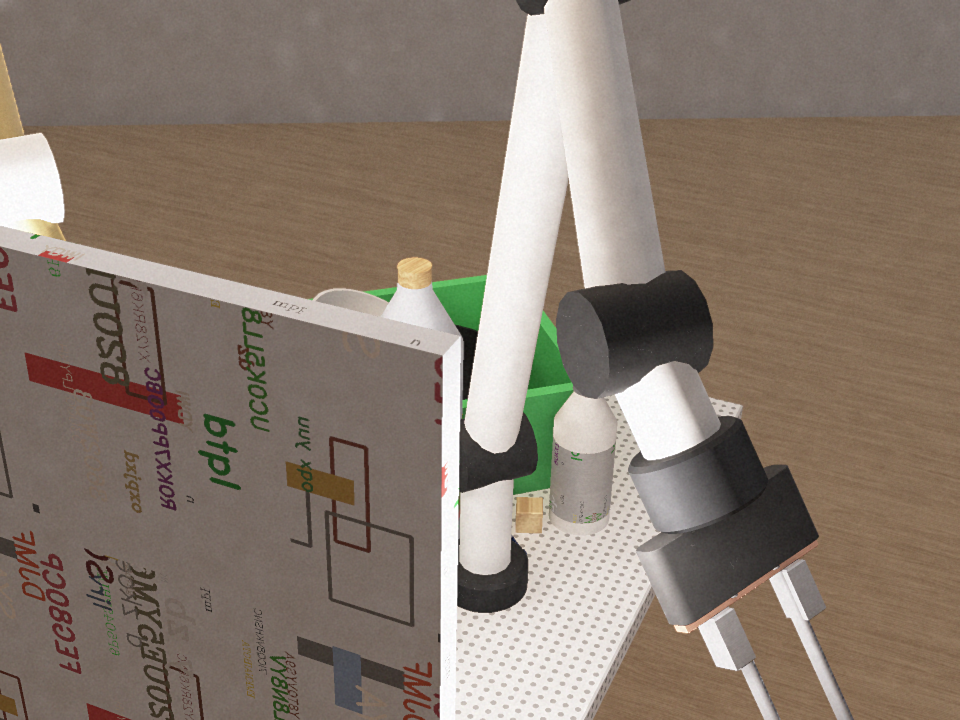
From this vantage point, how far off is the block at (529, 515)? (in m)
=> 1.39
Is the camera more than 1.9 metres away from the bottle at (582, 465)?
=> no
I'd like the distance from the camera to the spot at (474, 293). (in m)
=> 1.61
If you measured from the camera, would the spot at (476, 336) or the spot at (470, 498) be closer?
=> spot at (470, 498)
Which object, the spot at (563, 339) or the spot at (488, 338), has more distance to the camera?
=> spot at (488, 338)
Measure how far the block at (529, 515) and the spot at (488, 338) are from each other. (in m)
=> 0.31
